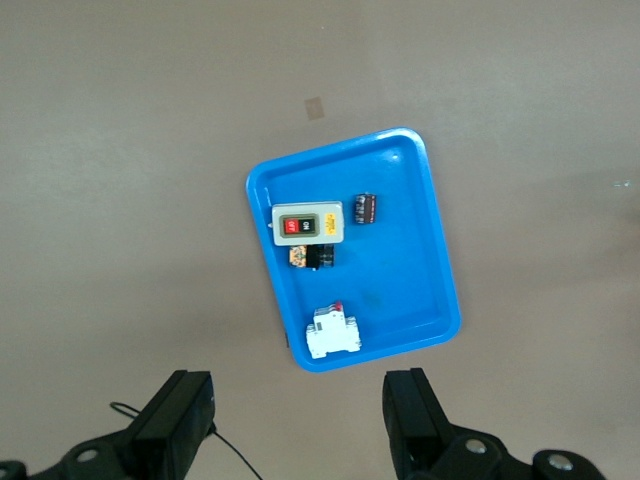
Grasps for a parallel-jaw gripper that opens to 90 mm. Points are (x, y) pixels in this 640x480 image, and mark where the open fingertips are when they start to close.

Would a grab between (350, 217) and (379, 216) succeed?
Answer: Yes

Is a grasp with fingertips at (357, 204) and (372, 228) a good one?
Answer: No

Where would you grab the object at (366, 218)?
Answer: [[349, 207], [381, 207]]

